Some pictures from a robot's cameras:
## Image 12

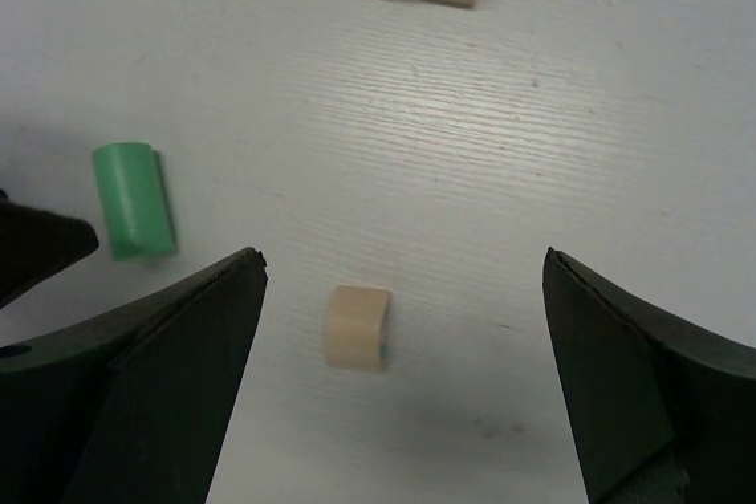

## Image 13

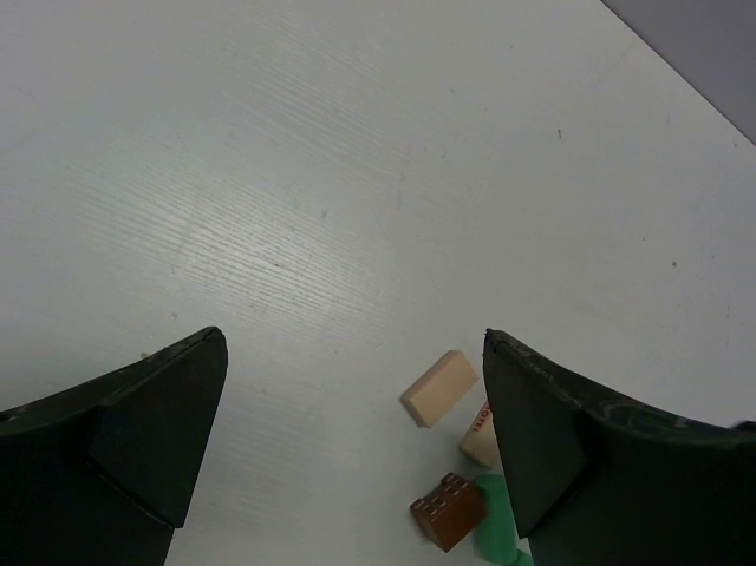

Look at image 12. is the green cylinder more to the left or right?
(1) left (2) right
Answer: (1) left
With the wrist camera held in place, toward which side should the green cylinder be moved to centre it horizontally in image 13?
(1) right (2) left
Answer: (2) left
